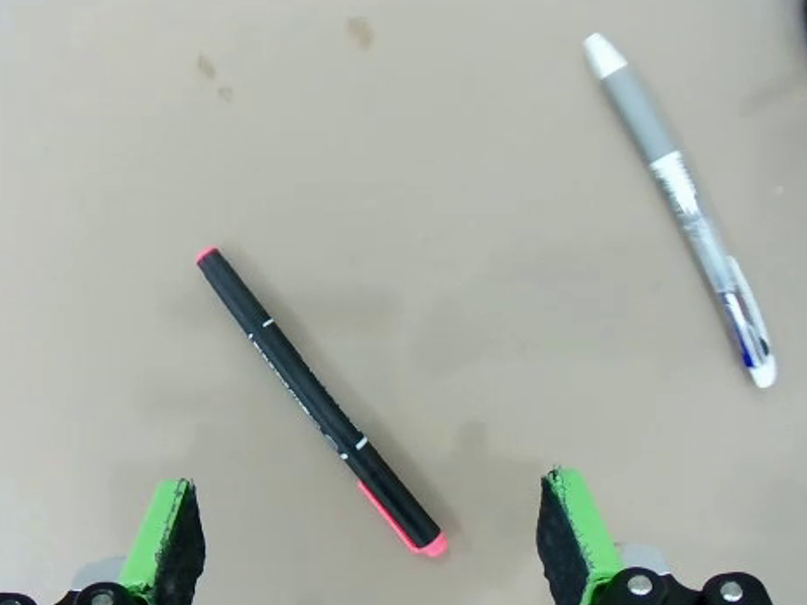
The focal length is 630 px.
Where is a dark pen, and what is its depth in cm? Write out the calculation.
Position in the image: (312, 395)
Edges: (200, 256), (436, 554)
Size in pixels = √((436 - 200)² + (554 - 256)²) = 380 px
Physical size ≈ 13.2 cm
Depth = focal length × physical size / size in pixels = 630 × 13.2 / 380 = 21.9 cm
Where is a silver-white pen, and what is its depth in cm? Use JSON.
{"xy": [680, 207], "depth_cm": 19.8}
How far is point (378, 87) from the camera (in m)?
0.212
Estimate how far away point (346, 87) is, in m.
0.213
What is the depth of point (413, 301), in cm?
21.3
